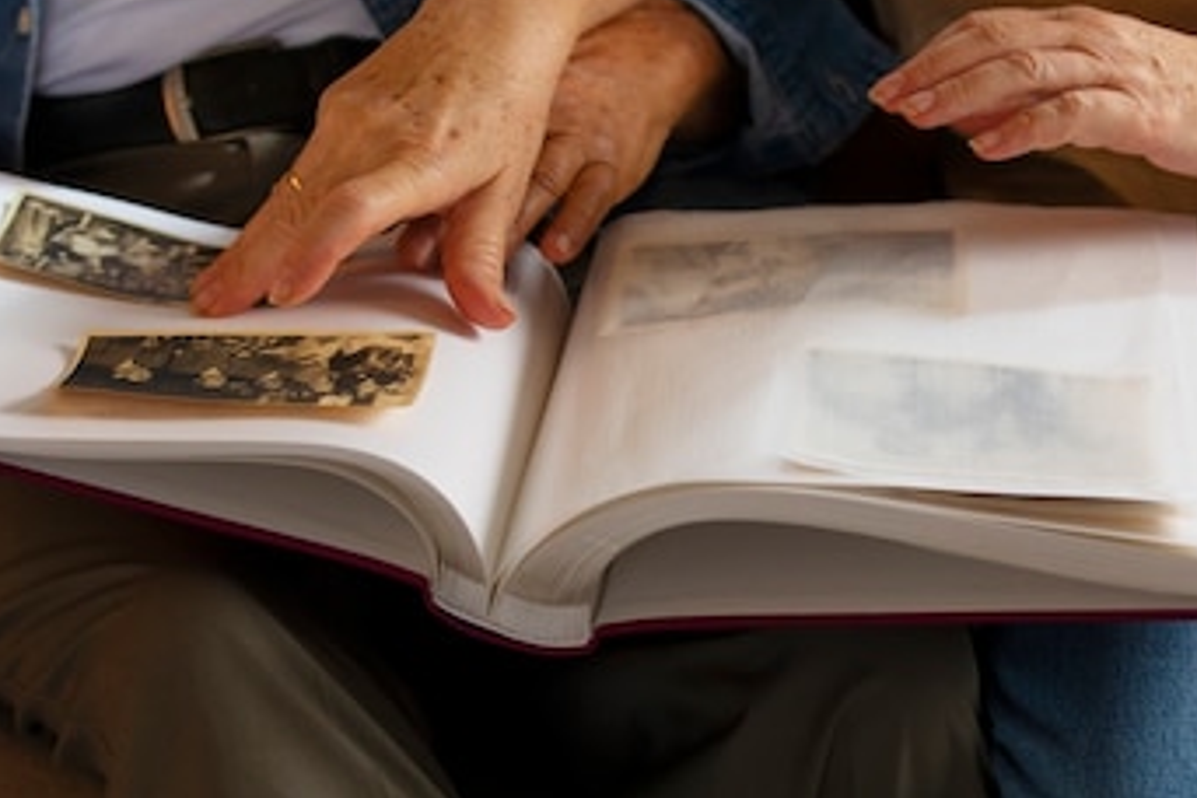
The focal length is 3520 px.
From where the picture was taken, the photo album is about 4 feet away.
The estimated depth of the sepia photograph seen at 257,369 from the camera is 4 feet.
Of the surface at 561,152 and the surface at 225,418, the one farther from the camera is the surface at 561,152.
The surface at 967,568 lies at roughly 4 feet from the camera.
